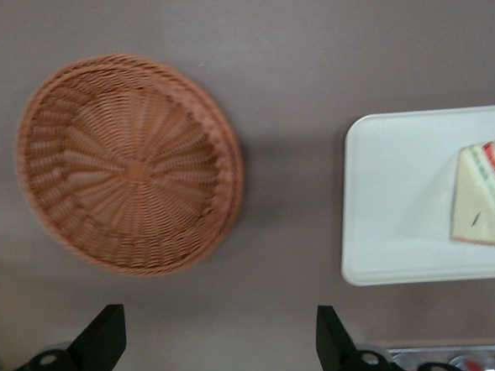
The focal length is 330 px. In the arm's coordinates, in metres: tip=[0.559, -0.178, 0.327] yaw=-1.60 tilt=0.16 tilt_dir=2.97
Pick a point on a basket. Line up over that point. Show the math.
Basket: at (130, 169)
Spot straight below the gripper: (241, 180)
Error right in the image ≈ -0.158 m
Error up in the image ≈ 0.004 m
Image right, in the arm's axes = (cos(yaw), sin(yaw)) = (cos(-1.60), sin(-1.60)) = (-0.029, -1.000)
Image up, in the arm's axes = (-sin(yaw), cos(yaw)) = (1.000, -0.029)
Move = error right * image right + error up * image up = -0.158 * (-0.029, -1.000) + 0.004 * (1.000, -0.029) = (0.009, 0.158) m
New position = tip + move = (0.559, -0.178) + (0.009, 0.158) = (0.568, -0.020) m
Length of the move = sqrt(0.009^2 + 0.158^2) = 0.158 m
Lined up to begin with (within 0.02 m)? 0.158 >= 0.02, so no
